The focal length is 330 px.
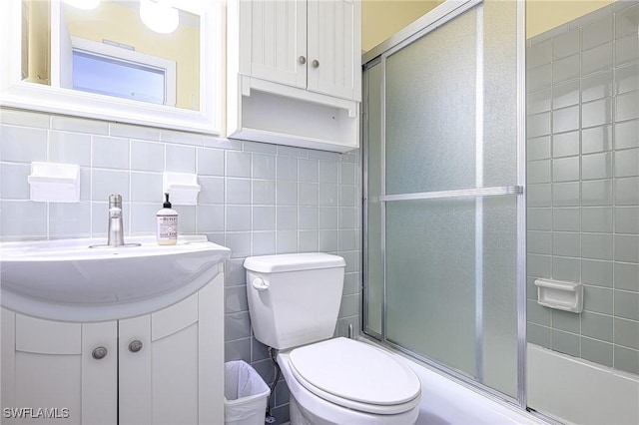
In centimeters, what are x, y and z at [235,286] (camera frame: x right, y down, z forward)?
(-35, 31, 139)

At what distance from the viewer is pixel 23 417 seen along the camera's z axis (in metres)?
0.77

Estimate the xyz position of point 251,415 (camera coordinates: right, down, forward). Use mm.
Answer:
(-232, 690, 1127)

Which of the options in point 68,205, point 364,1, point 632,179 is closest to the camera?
point 68,205

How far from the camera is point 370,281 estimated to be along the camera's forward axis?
1761 millimetres

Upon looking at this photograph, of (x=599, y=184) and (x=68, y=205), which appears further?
(x=599, y=184)

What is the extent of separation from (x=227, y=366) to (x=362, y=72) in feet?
5.21

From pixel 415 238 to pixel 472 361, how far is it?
533 mm

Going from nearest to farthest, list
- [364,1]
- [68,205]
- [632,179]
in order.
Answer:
[68,205]
[632,179]
[364,1]

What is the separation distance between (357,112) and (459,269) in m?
0.83

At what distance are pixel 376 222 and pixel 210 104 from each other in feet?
3.18

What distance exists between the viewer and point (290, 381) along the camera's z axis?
3.68 ft

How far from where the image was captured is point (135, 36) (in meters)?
1.26

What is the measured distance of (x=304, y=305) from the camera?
132 centimetres

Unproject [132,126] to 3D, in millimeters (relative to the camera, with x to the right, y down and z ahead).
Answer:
(-679, -313, 1205)

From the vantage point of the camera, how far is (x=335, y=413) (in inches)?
36.2

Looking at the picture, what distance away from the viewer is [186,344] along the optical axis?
3.11ft

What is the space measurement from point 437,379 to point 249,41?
1513 mm

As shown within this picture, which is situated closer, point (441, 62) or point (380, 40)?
point (441, 62)

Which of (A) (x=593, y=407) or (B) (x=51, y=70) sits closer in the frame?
(B) (x=51, y=70)

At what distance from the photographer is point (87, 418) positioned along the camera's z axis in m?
0.82

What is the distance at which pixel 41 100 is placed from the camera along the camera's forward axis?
1.08 meters

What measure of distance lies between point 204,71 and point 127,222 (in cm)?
69
